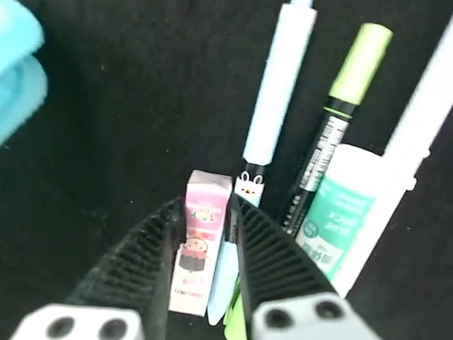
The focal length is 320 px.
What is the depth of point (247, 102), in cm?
12.2
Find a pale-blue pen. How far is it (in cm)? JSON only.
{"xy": [277, 92], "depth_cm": 11.6}
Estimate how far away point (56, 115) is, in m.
0.12
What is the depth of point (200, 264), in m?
0.14
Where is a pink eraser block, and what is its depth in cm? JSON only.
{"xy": [199, 241], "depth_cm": 13.2}
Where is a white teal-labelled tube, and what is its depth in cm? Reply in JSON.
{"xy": [338, 213], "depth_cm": 12.0}
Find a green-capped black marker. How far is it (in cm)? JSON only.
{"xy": [340, 121], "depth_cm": 11.9}
